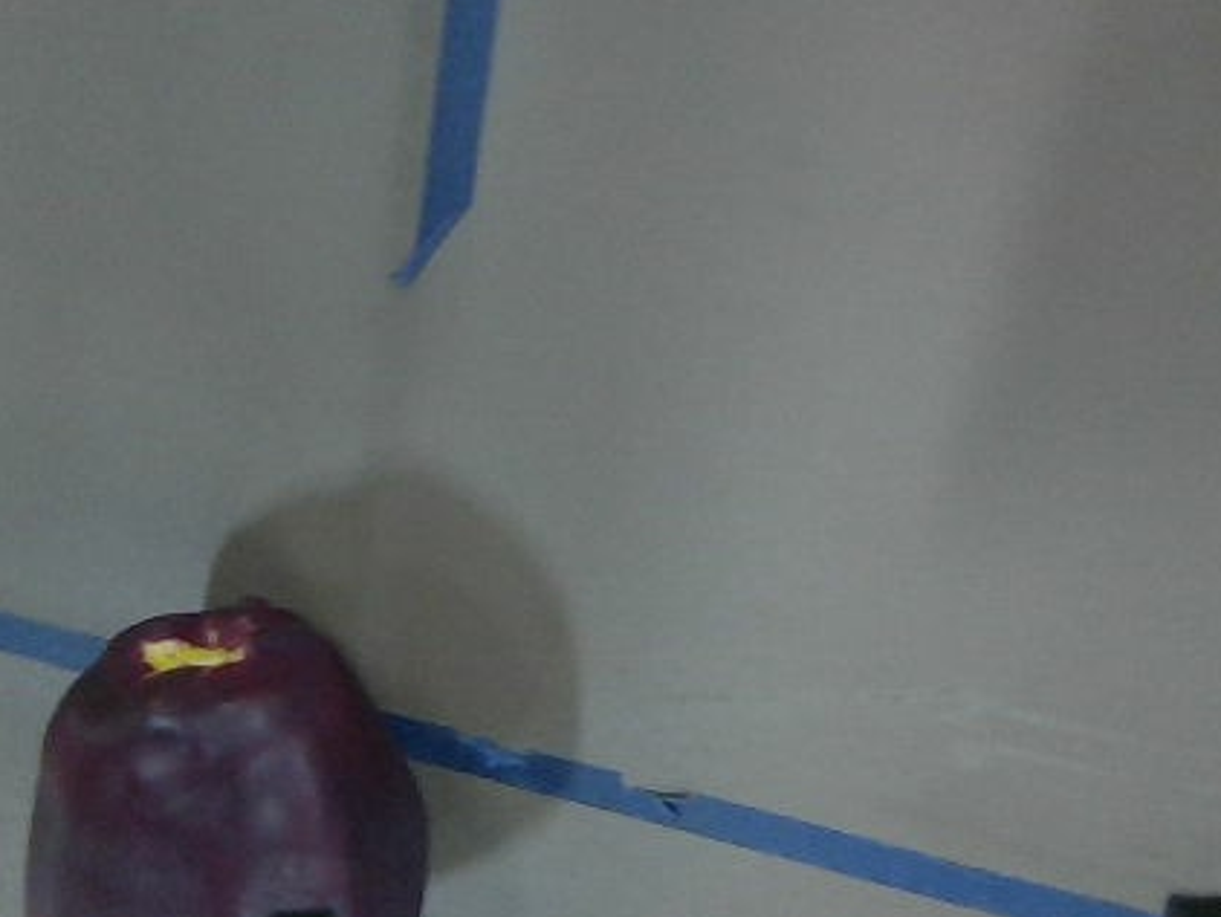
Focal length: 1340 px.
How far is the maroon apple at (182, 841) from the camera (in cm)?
25.8
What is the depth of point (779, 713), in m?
0.273
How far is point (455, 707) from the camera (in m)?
0.288
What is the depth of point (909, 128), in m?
0.235
